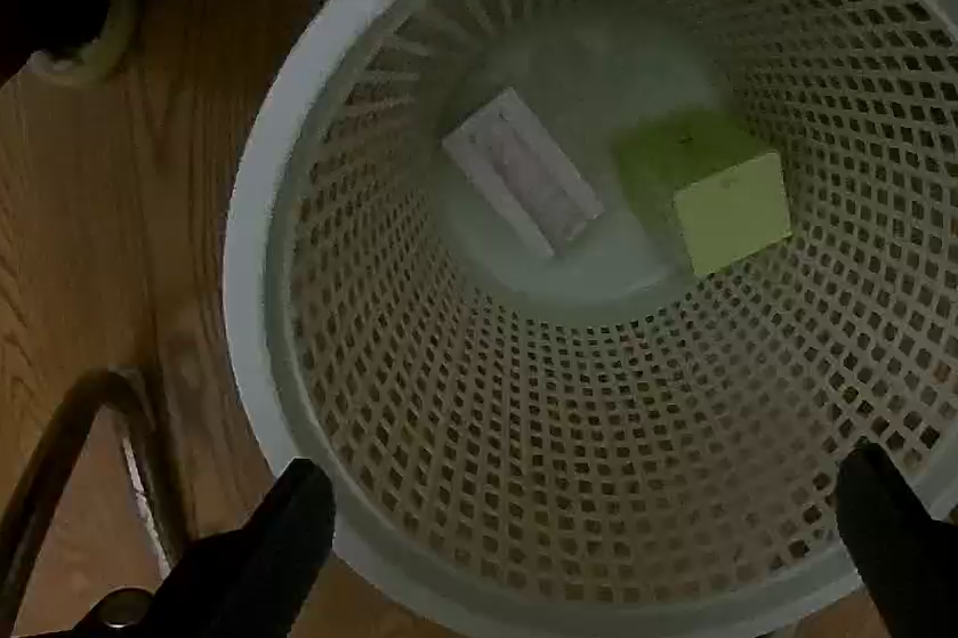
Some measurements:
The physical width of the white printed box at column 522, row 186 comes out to 4.8 centimetres.
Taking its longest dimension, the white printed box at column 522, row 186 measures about 9.0 centimetres.
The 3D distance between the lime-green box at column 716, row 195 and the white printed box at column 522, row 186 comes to 11.1 centimetres.
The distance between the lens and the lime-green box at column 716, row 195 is 31.2 centimetres.
